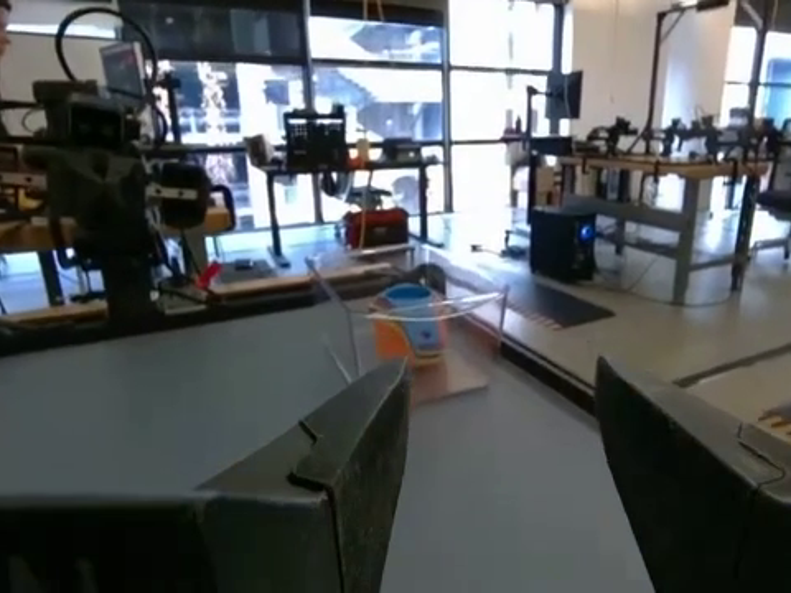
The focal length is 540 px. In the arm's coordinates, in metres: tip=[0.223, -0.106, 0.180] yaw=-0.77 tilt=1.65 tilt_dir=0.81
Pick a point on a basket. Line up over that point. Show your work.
Basket: pixel (411, 313)
Spot straight below the gripper: below the image
Offset right in the image ≈ -0.063 m
Offset up in the image ≈ 0.386 m
Image right, in the arm's axes = (cos(yaw), sin(yaw)) = (cos(-0.77), sin(-0.77)) = (0.718, -0.696)
Image up, in the arm's axes = (-sin(yaw), cos(yaw)) = (0.696, 0.718)
Move = offset right × image right + offset up × image up = -0.063 × (0.718, -0.696) + 0.386 × (0.696, 0.718) = (0.223, 0.321) m
Goal = tip + move = (0.223, -0.106) + (0.223, 0.321) = (0.446, 0.215) m
Length of the move = √(0.223² + 0.321²) = 0.391 m
Already lined up (within 0.02 m)? 0.391 ≥ 0.02, so no
